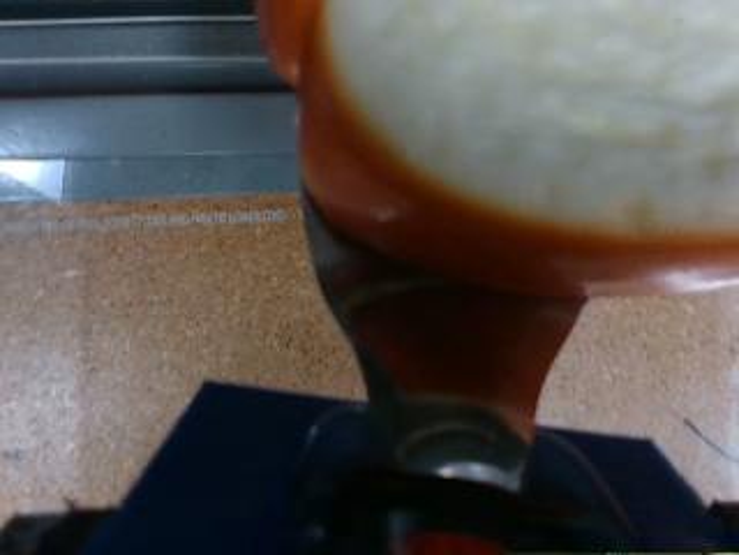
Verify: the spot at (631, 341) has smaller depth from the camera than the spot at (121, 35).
No
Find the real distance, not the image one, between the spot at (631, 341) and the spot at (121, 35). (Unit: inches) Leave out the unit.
7.2
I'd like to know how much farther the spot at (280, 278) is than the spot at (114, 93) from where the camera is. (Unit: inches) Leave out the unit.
2.9
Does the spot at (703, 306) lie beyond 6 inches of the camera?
Yes
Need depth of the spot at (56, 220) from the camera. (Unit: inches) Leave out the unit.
8.8
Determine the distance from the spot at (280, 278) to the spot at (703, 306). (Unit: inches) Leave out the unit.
5.7
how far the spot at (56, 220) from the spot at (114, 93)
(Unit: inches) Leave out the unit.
3.2
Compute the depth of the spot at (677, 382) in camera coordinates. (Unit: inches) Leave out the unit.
9.6
